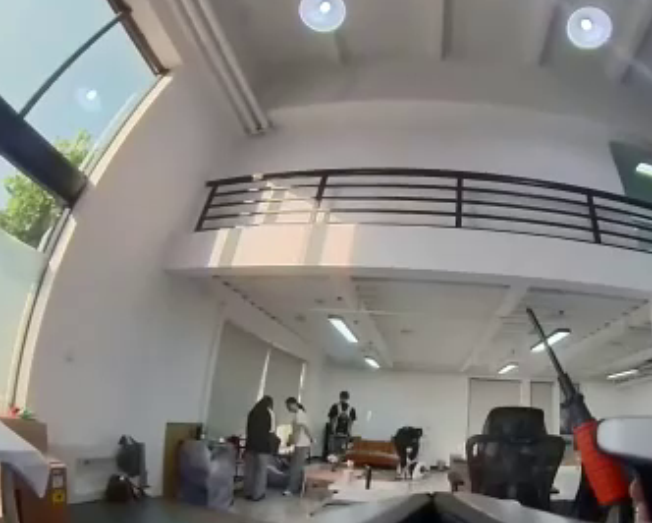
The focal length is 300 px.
**Question:** What's the z-distance of the surface at [611, 150] from the camera?
[A] 5.6 metres
[B] 9.7 metres
[C] 16.7 metres
[D] 3.3 metres
**Answer:** D

**Question:** Give me the depth of the surface at [470, 179].
[A] 8.3 metres
[B] 3.2 metres
[C] 2.0 metres
[D] 5.2 metres
**Answer:** B

**Question:** Estimate the distance from the camera to the surface at [334, 258].
[A] 2.9 metres
[B] 5.9 metres
**Answer:** A

